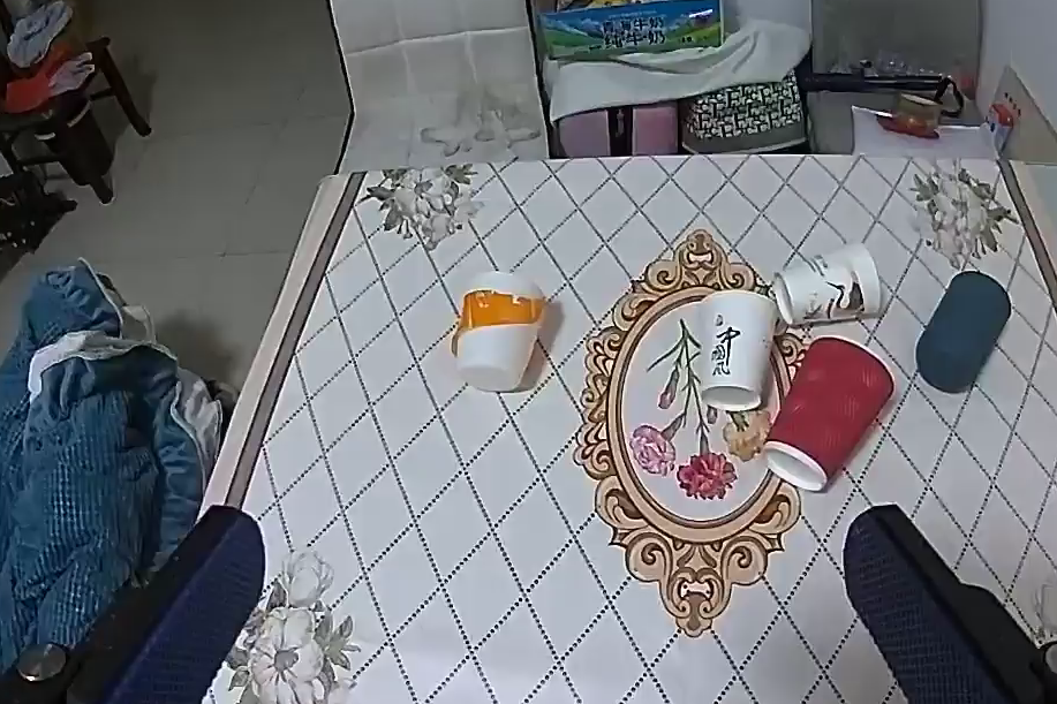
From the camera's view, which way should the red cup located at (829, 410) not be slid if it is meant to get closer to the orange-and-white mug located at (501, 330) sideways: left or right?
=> Right.
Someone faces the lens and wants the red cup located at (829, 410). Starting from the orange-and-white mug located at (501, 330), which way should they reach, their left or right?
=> Left.
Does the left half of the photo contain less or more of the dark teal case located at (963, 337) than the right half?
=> Less.
